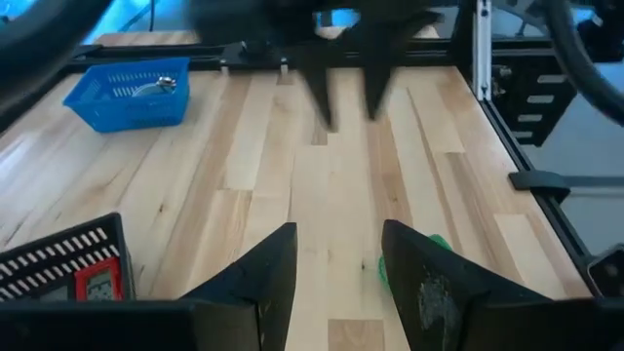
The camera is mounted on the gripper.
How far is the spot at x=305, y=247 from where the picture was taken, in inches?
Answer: 12.5 inches
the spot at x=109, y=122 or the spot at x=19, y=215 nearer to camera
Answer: The spot at x=19, y=215
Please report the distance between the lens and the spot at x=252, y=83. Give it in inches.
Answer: 21.4 inches
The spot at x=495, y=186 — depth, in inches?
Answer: 14.3 inches
